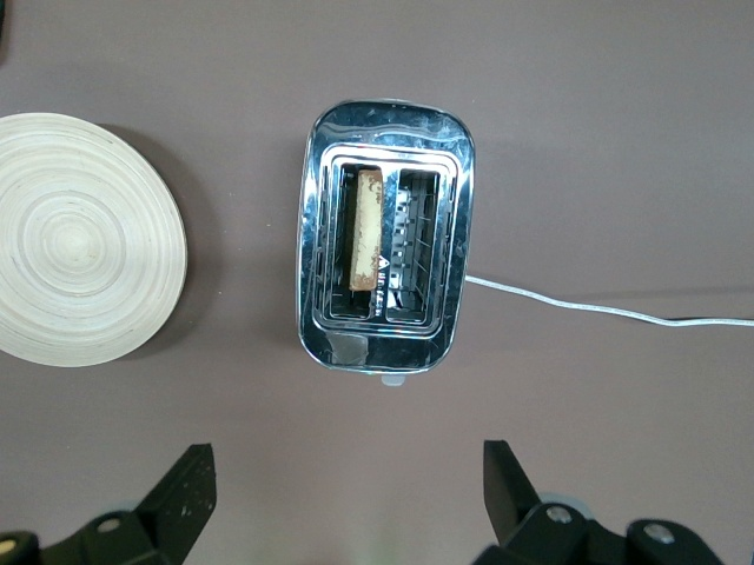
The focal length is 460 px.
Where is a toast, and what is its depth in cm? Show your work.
Position in the image: (368, 230)
Edges: (363, 290), (372, 169)
Apparent size = √((372 - 363)² + (290 - 169)²) = 121 px
True size ≈ 10.4 cm
Distance = focal length × true size / apparent size = 460 × 10.4 / 121 = 39.5 cm
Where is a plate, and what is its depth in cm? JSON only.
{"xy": [77, 241], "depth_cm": 56.3}
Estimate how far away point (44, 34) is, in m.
0.532
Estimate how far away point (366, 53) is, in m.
0.548
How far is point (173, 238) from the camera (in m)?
0.547
